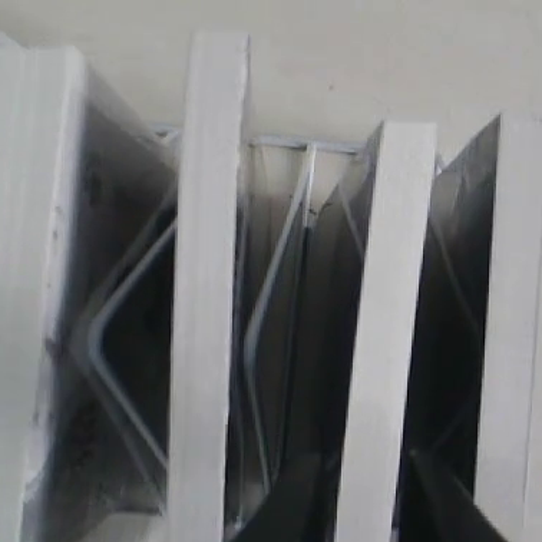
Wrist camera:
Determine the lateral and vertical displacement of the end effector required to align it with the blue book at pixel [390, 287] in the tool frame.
0.2 in right, 1.0 in up
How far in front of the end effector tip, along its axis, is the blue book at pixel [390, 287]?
approximately 1.4 in
